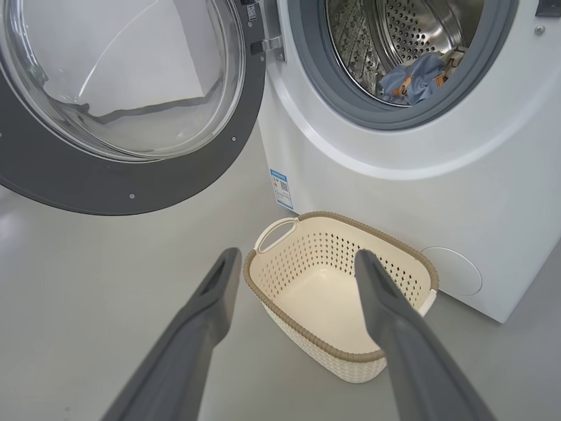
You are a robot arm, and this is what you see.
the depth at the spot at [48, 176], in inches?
16.0 inches.

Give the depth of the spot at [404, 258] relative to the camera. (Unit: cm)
46.7 centimeters.

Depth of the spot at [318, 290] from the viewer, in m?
0.578 meters.

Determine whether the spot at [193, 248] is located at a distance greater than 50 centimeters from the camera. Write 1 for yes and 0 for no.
1

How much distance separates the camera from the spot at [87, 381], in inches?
20.4 inches.

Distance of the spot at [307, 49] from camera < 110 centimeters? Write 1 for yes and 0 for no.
1

